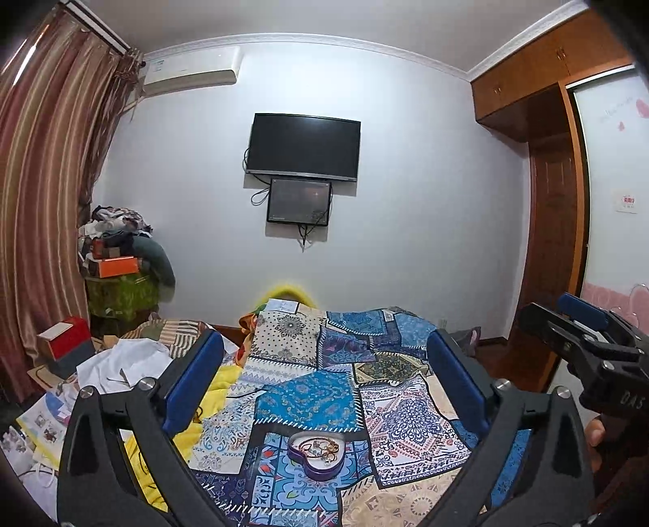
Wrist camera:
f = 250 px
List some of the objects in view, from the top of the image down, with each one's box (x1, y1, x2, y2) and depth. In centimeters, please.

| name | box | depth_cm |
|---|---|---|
| black flat-screen television | [246, 113, 361, 181] | 147.9 |
| small black monitor | [267, 178, 332, 226] | 153.8 |
| yellow cloth | [125, 365, 243, 512] | 49.3 |
| purple heart-shaped box | [288, 431, 345, 481] | 27.7 |

